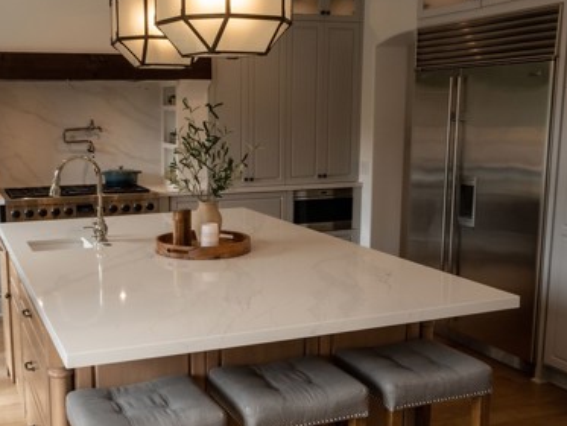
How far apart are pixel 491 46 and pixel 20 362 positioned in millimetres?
3171

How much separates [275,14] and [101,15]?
11.2 ft

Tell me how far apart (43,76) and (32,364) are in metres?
2.62

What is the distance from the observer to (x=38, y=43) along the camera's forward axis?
4877 millimetres

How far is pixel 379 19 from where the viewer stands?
18.6ft

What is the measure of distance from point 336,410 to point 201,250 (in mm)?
1003

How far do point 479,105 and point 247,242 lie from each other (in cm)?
198

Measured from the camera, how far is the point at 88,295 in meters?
2.27

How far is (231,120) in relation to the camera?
18.2ft

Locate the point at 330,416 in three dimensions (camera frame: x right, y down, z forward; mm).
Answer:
(143, 627, 2137)

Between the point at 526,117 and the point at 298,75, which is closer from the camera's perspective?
the point at 526,117

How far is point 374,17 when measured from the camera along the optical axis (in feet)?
18.8

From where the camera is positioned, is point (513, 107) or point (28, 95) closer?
point (513, 107)

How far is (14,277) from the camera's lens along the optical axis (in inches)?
125

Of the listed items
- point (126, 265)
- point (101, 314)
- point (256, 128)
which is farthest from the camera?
point (256, 128)

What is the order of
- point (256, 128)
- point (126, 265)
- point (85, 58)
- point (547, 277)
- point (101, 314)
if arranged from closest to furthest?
point (101, 314) → point (126, 265) → point (547, 277) → point (85, 58) → point (256, 128)

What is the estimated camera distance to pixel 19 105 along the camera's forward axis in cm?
526

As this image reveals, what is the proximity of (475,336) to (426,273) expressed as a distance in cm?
195

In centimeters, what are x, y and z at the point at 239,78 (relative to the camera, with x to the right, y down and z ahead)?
(-36, -109, 554)

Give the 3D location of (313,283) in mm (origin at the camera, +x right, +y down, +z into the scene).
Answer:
(108, 258, 2522)

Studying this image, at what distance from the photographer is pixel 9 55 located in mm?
4555

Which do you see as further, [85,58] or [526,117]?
[85,58]

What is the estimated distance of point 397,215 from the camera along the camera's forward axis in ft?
20.4
